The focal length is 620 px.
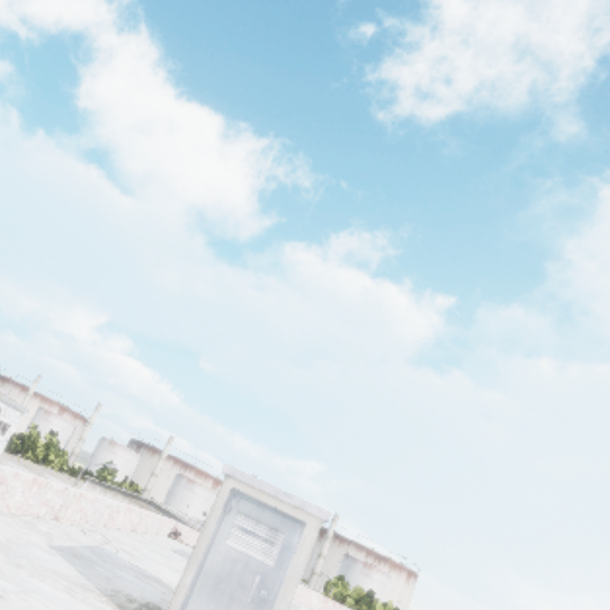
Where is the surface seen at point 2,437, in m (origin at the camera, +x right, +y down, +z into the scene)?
(-26.17, 11.55, 49.85)

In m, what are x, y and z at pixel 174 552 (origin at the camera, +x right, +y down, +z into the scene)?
(-4.96, 9.14, 22.43)

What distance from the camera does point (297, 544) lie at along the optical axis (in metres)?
8.11

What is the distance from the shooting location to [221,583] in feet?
25.8

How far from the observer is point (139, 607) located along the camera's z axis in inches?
346

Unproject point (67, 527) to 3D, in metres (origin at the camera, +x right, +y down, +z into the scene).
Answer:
(-5.70, 5.30, 14.02)

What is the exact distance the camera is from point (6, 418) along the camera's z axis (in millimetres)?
49293

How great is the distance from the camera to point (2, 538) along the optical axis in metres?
8.83

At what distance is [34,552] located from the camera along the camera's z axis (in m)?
9.05

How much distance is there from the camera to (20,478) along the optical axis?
451 inches

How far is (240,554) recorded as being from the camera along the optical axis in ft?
26.3

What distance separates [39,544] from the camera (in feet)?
32.7
